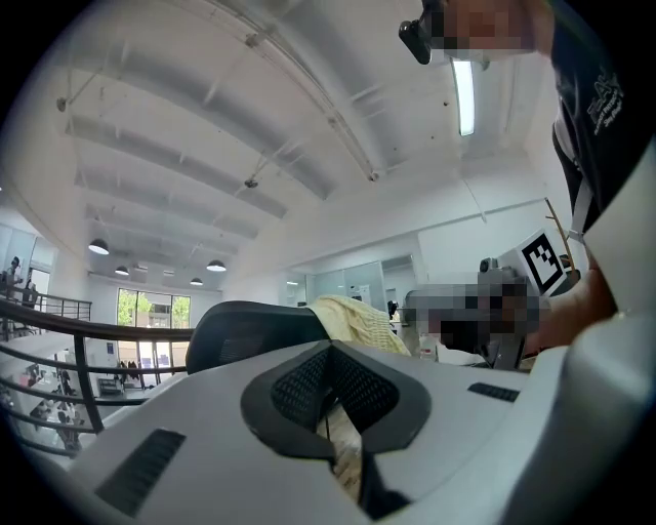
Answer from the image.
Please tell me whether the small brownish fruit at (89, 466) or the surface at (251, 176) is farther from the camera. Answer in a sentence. This photo doesn't show any small brownish fruit.
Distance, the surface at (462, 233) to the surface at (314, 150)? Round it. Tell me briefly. About 2.8 m apart.
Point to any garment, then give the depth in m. (353, 316), 0.2 m
